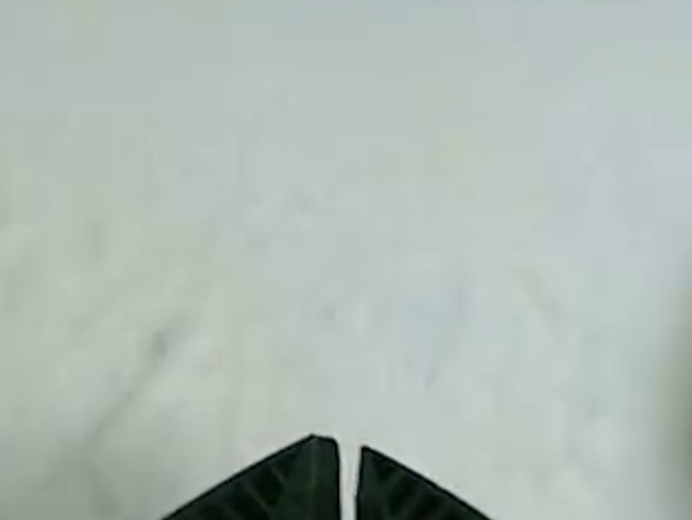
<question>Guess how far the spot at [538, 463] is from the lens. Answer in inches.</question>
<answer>8.0 inches</answer>
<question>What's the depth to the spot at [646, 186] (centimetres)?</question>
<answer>26.4 centimetres</answer>
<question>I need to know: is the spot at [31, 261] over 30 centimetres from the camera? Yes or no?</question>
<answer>No</answer>
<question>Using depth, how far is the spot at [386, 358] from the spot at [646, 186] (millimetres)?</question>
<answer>96 millimetres</answer>
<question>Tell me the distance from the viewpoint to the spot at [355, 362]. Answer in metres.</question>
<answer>0.213 metres</answer>
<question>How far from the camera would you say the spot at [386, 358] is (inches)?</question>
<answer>8.5 inches</answer>
